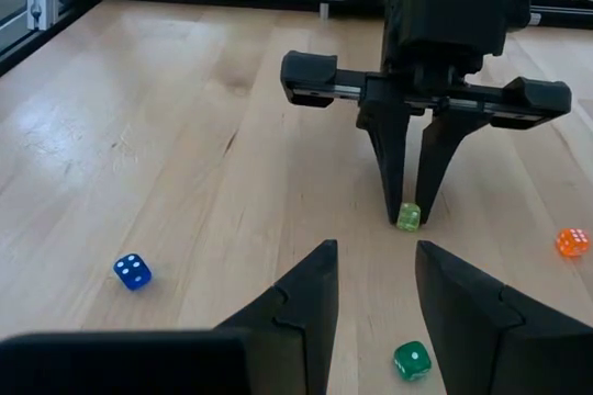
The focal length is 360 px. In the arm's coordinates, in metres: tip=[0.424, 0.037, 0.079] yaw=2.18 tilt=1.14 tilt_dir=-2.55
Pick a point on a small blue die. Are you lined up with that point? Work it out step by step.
Small blue die: pixel (133, 272)
Going straight down, the gripper lands at: (359, 368)
Offset right in the picture ≈ -0.122 m
Offset up in the picture ≈ 0.041 m
Picture right, in the arm's axes = (cos(yaw), sin(yaw)) = (cos(2.18), sin(2.18)) = (-0.572, 0.820)
Picture up, in the arm's axes = (-sin(yaw), cos(yaw)) = (-0.820, -0.572)
Move = offset right × picture right + offset up × picture up = -0.122 × (-0.572, 0.820) + 0.041 × (-0.820, -0.572) = (0.036, -0.123) m
Target = tip + move = (0.424, 0.037) + (0.036, -0.123) = (0.460, -0.086) m
Length of the move = √(0.036² + (-0.123)²) = 0.128 m
Lined up (within 0.02 m)? 0.128 ≥ 0.02, so no
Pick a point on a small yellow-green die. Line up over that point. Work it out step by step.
Small yellow-green die: pixel (409, 215)
Going straight down, the gripper lands at: (359, 368)
Offset right in the picture ≈ 0.033 m
Offset up in the picture ≈ 0.091 m
Picture right, in the arm's axes = (cos(yaw), sin(yaw)) = (cos(2.18), sin(2.18)) = (-0.572, 0.820)
Picture up, in the arm's axes = (-sin(yaw), cos(yaw)) = (-0.820, -0.572)
Move = offset right × picture right + offset up × picture up = 0.033 × (-0.572, 0.820) + 0.091 × (-0.820, -0.572) = (-0.093, -0.025) m
Target = tip + move = (0.424, 0.037) + (-0.093, -0.025) = (0.331, 0.012) m
Length of the move = √((-0.093)² + (-0.025)²) = 0.096 m
Lined up before moving (within 0.02 m)? 0.096 ≥ 0.02, so no
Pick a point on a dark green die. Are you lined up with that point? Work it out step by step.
Dark green die: pixel (411, 358)
Going straight down, the gripper lands at: (359, 368)
Offset right in the picture ≈ 0.024 m
Offset up in the picture ≈ 0.001 m
Picture right, in the arm's axes = (cos(yaw), sin(yaw)) = (cos(2.18), sin(2.18)) = (-0.572, 0.820)
Picture up, in the arm's axes = (-sin(yaw), cos(yaw)) = (-0.820, -0.572)
Move = offset right × picture right + offset up × picture up = 0.024 × (-0.572, 0.820) + 0.001 × (-0.820, -0.572) = (-0.015, 0.019) m
Target = tip + move = (0.424, 0.037) + (-0.015, 0.019) = (0.409, 0.056) m
Length of the move = √((-0.015)² + 0.019²) = 0.024 m
Lined up (within 0.02 m)? 0.024 ≥ 0.02, so no
